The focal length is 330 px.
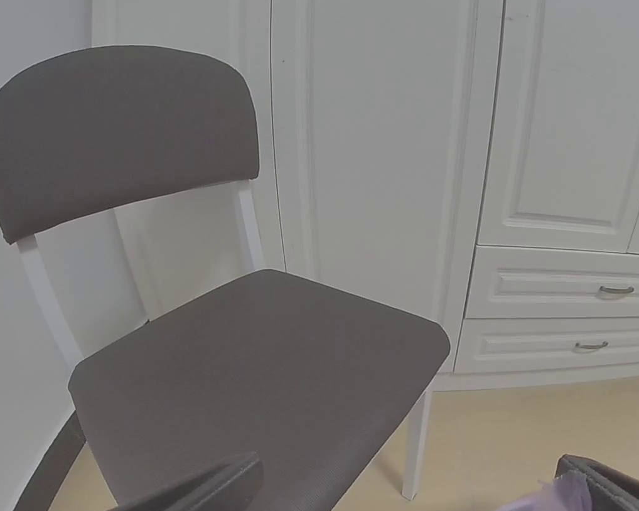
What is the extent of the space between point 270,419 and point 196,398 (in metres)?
0.087

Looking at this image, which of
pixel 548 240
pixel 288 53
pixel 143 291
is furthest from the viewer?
pixel 143 291

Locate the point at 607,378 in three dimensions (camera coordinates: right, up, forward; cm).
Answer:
(88.1, -36.9, 70.2)

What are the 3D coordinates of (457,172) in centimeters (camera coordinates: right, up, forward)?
(25.3, 16.4, 57.4)

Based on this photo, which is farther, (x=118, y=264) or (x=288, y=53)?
(x=118, y=264)

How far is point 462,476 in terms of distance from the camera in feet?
1.846

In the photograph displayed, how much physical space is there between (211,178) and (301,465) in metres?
0.418

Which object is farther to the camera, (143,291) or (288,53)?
(143,291)

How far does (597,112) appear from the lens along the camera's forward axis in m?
0.465

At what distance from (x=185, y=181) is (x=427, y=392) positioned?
1.503 ft

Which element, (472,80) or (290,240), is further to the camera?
(290,240)

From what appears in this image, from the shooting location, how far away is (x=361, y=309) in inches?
17.33

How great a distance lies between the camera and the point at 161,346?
0.402m

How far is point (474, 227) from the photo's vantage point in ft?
1.996

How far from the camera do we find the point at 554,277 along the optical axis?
0.608m

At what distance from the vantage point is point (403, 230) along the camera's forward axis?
639 mm

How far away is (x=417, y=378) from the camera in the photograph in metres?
0.315

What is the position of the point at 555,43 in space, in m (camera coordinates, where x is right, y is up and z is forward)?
(0.394, 0.411, 0.440)

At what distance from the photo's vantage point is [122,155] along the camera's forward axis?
40.0cm

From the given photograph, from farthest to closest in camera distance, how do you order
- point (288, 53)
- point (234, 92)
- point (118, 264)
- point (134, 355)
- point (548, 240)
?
point (118, 264)
point (548, 240)
point (288, 53)
point (234, 92)
point (134, 355)

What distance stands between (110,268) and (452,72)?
103.0cm

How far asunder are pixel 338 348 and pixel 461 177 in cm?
41.2

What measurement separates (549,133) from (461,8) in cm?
28.3
